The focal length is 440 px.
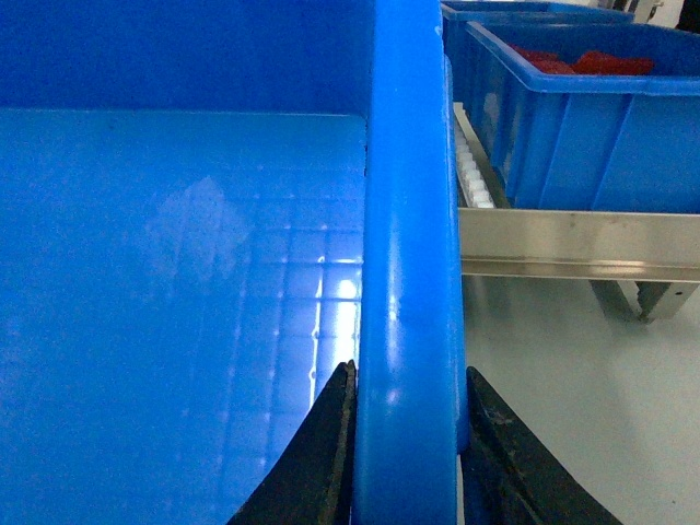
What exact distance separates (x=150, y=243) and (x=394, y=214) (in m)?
0.212

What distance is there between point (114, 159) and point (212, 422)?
0.179 m

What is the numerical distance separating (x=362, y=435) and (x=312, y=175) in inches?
8.62

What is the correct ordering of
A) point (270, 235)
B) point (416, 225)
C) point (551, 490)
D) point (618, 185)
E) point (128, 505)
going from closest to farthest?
1. point (551, 490)
2. point (416, 225)
3. point (128, 505)
4. point (270, 235)
5. point (618, 185)

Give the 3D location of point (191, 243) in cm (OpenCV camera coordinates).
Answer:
(-9.5, -1.6, 25.4)

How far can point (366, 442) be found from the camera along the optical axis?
6.9 centimetres

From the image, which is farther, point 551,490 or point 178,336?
point 178,336

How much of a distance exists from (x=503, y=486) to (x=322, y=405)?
3.1 centimetres

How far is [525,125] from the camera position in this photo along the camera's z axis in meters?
0.500

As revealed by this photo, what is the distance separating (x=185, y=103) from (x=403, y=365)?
277 millimetres

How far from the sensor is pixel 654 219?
1.760 feet

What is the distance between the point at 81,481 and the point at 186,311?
3.60 inches

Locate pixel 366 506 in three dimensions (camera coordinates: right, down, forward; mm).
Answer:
(2, 36, 67)

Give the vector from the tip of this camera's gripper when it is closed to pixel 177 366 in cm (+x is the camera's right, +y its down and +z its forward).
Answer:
(-10.2, 2.7, 12.6)

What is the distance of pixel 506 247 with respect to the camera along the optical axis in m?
0.580

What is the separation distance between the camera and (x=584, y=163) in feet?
1.654

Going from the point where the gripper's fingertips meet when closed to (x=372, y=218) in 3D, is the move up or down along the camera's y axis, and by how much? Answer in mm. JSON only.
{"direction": "up", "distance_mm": 33}

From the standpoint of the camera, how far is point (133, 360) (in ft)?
0.751

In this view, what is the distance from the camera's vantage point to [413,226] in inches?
3.26

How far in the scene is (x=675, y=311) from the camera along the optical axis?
99.6cm

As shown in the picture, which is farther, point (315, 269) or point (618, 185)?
point (618, 185)

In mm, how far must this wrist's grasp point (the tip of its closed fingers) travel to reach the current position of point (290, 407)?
128

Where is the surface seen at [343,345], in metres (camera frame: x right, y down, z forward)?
(-0.006, 0.038, 0.225)

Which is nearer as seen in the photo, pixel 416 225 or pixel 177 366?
pixel 416 225

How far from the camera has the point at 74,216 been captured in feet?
0.859

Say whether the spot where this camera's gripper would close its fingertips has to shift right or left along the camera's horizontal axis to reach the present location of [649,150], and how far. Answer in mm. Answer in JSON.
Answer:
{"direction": "right", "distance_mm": 316}

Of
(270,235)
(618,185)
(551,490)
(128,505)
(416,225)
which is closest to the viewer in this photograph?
(551,490)
